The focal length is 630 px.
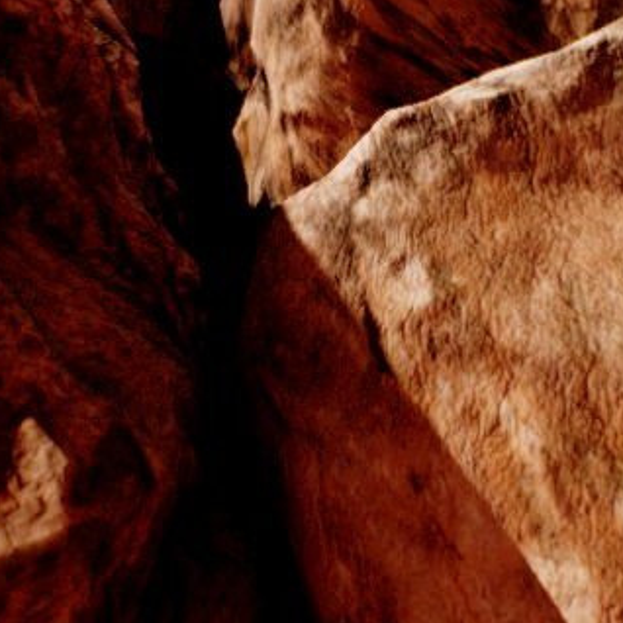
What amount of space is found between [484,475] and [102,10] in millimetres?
7578

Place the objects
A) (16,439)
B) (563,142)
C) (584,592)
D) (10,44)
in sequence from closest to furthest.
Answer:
(16,439) < (584,592) < (563,142) < (10,44)

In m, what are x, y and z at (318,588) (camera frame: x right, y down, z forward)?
(0.09, 2.08, 5.25)

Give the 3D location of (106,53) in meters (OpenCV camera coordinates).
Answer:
(-2.39, -3.07, 7.33)

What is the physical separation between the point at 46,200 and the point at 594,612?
5.11 meters

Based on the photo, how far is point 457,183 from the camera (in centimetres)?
493

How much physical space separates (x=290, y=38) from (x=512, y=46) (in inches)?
119

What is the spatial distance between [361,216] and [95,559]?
2.95 m

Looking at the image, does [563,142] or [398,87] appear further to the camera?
[398,87]

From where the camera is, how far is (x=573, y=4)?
8.01 metres

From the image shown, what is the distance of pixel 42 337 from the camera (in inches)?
164

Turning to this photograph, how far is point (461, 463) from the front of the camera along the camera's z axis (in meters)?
4.71

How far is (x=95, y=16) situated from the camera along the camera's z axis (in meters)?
8.08

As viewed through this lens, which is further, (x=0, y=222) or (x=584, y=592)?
(x=0, y=222)

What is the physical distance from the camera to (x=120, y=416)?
4.32m

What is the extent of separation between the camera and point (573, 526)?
4.30 m

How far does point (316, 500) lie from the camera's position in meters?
5.16

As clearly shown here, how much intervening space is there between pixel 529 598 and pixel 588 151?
325cm

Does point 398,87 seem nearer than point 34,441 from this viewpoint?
No

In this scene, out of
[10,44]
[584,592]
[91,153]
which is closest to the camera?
[584,592]

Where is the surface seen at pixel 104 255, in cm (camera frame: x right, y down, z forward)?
(-184, -55, 592)

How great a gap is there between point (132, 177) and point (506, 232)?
4.72 meters

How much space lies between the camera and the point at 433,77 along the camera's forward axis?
7.39m
